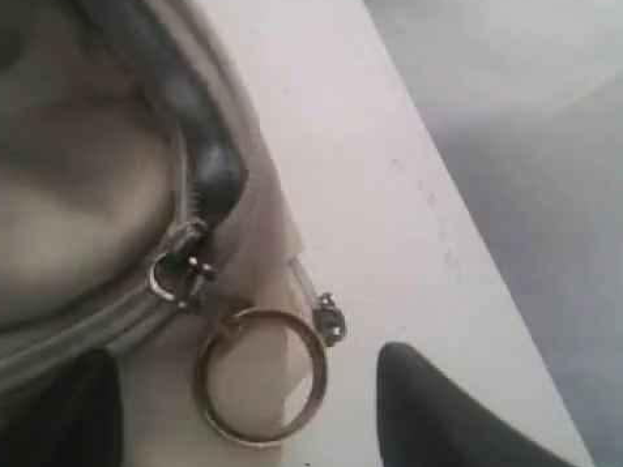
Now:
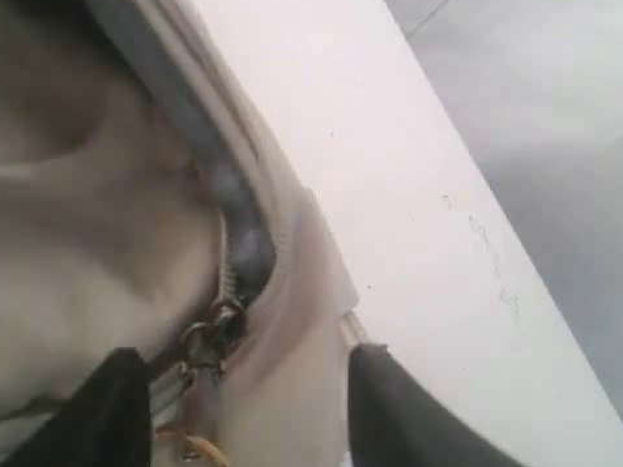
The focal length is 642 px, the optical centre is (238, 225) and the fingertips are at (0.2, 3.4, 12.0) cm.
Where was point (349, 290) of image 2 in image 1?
[295, 240]
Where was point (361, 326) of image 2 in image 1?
[304, 272]
